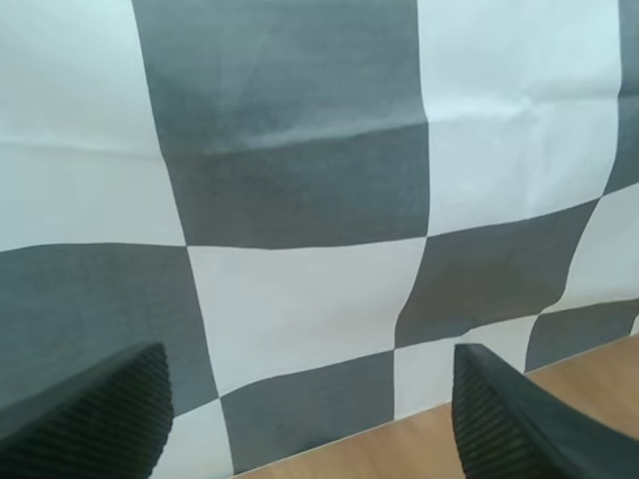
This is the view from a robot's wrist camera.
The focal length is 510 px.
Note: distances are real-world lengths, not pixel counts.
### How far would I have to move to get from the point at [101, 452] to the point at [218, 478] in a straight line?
39.6cm

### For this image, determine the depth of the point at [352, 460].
46.4cm

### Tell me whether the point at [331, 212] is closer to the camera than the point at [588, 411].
yep

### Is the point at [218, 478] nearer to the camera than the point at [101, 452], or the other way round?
the point at [101, 452]

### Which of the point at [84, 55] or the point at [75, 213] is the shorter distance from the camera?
the point at [84, 55]

